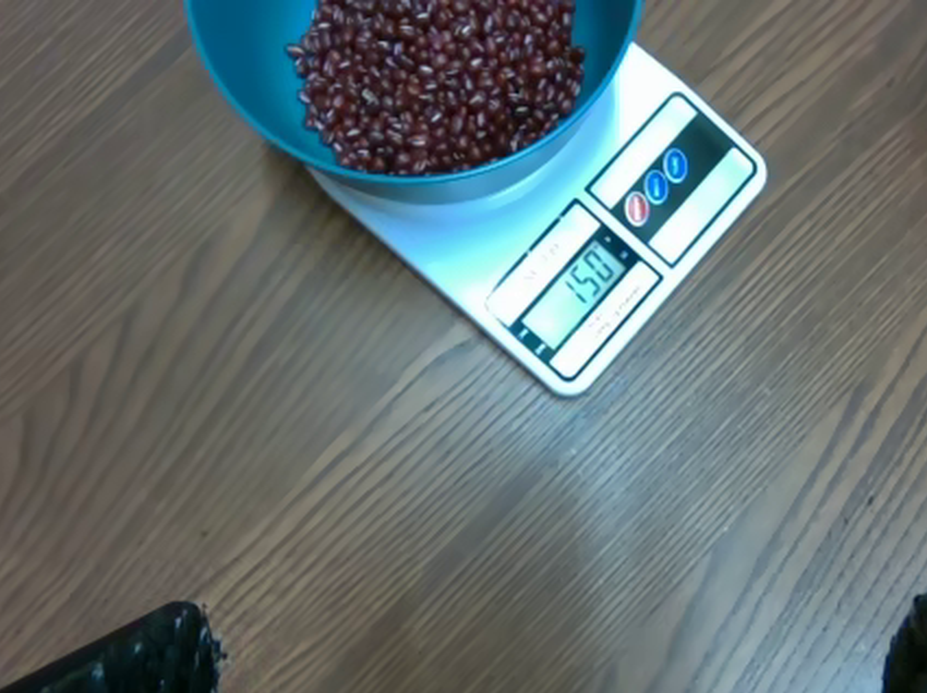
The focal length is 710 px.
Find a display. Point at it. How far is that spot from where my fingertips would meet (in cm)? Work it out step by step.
Where the fingertips would meet: at (554, 645), depth: about 9.5 cm
Display: at (585, 282), depth: about 32.9 cm
Forward = object depth - fingertip depth = 32.9 - 9.5 = 23.4 cm
Right of the fingertips: about 1.2 cm
Down from the fingertips: about -8.6 cm
Total distance = sqrt(forward^2 + right^2 + down^2) = sqrt(23.4^2 + 1.2^2 + (-8.6)^2) = 25.0 cm
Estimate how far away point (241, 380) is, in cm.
33.8
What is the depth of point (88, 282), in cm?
34.3
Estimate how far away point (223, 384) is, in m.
0.34
